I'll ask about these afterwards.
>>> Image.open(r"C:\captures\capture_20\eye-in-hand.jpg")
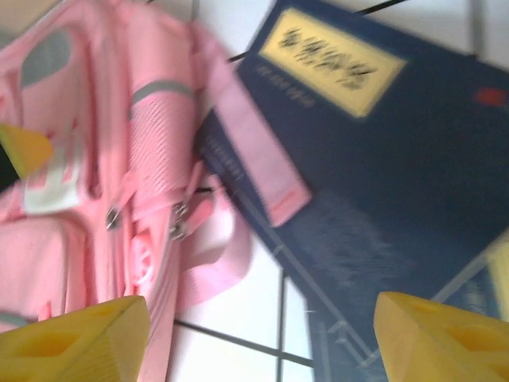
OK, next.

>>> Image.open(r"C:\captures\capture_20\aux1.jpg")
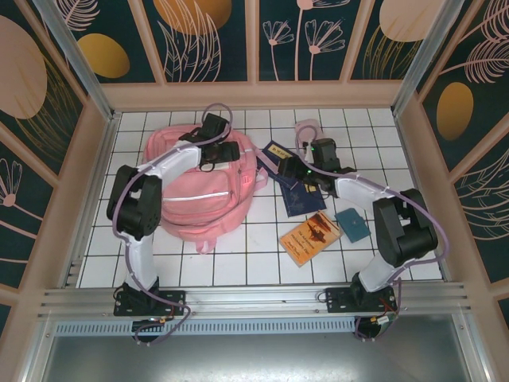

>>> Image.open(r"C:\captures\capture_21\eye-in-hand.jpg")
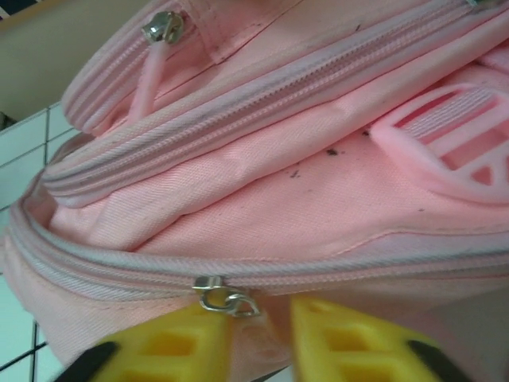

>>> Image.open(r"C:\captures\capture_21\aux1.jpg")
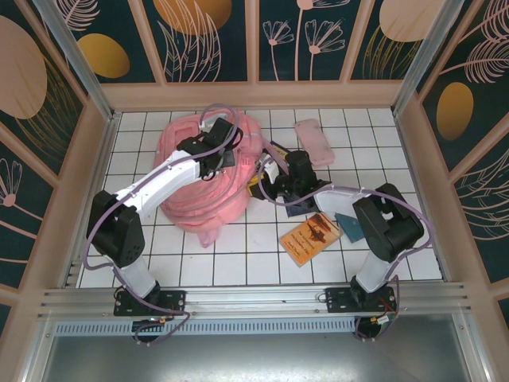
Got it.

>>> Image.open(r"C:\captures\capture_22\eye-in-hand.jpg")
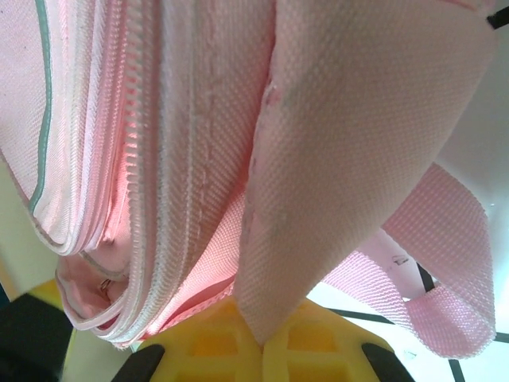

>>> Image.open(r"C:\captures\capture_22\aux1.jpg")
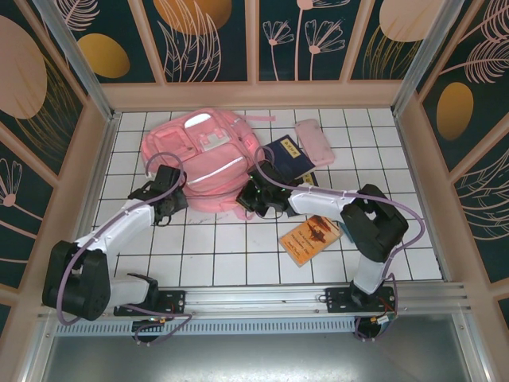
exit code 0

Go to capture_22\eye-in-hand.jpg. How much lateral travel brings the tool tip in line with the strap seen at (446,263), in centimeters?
Right 5 cm

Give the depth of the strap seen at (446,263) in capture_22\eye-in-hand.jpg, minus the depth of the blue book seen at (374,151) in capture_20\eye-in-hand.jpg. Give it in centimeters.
-5 cm

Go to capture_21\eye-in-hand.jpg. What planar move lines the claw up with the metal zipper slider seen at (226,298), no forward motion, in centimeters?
Left 1 cm, up 1 cm

